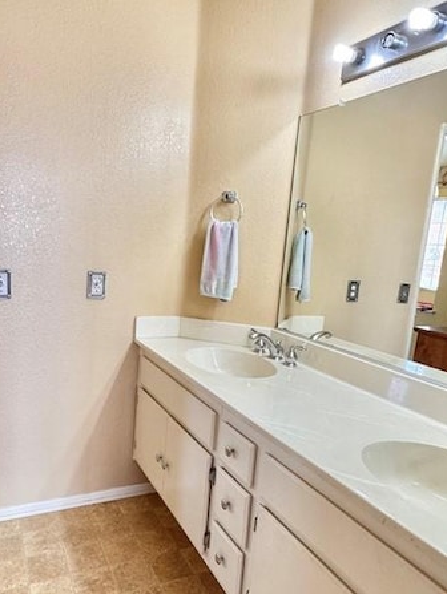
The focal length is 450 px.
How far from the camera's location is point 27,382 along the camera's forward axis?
74.5 inches

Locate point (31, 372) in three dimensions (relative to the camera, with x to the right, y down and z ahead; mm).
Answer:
(-860, 340, 1898)

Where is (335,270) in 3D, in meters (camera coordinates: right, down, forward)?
(0.44, -0.10, 1.94)

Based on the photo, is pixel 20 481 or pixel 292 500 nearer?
pixel 292 500

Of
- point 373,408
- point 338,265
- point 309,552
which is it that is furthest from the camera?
point 338,265

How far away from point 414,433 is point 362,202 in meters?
0.93

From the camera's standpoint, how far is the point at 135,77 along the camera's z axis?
195 cm

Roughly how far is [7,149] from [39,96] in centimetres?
25

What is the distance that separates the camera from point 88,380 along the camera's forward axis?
204cm

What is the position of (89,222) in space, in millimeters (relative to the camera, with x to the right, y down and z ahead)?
(-597, -323, 1934)

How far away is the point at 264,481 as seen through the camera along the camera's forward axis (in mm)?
1277

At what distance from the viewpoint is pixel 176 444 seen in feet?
5.78

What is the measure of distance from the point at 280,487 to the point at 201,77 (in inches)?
68.7

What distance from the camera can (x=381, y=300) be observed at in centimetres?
174

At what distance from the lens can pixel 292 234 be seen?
212 cm

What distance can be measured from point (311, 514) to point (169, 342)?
115cm

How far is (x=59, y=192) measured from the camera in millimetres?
1845

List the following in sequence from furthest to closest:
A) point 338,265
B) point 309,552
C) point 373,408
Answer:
1. point 338,265
2. point 373,408
3. point 309,552

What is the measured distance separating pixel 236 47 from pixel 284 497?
1816mm

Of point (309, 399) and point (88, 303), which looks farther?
point (88, 303)

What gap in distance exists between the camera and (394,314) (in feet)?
5.47

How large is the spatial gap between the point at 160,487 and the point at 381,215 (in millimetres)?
1416

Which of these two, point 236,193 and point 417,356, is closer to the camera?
point 417,356
